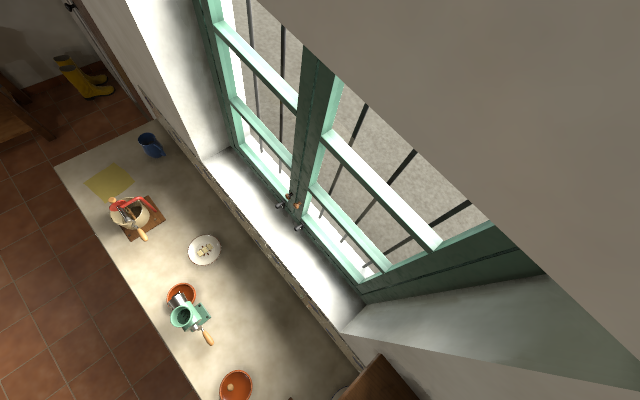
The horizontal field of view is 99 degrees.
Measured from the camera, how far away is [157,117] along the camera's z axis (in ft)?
5.812

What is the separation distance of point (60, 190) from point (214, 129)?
2.130 metres

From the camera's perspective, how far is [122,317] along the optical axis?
6.907ft

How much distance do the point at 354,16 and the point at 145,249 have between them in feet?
5.573

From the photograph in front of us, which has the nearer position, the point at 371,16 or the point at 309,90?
the point at 371,16

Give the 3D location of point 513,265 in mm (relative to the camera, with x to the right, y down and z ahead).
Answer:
(320, 108, 454)

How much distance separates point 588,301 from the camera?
19.5 centimetres

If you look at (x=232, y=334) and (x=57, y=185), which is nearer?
(x=232, y=334)

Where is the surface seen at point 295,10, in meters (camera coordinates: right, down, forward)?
(-0.022, -0.173, 0.251)

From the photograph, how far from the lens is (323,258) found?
130.0 centimetres

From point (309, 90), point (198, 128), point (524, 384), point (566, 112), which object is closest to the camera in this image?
point (566, 112)

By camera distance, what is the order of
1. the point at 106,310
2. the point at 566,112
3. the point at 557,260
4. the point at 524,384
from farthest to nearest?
the point at 106,310, the point at 524,384, the point at 557,260, the point at 566,112

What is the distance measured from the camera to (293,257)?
4.204 ft

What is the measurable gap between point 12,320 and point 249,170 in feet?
7.278

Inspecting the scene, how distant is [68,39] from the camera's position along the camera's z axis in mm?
2607

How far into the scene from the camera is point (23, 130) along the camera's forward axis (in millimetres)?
2380

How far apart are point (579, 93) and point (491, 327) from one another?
1.271 ft

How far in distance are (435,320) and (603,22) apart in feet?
1.882

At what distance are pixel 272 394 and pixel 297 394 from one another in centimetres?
12.2

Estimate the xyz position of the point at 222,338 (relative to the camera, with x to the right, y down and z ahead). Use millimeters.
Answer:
(-500, 710, 1404)

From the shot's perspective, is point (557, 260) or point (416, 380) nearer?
point (557, 260)

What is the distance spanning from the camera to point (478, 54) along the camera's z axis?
0.517 ft

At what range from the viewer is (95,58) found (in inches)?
113.11
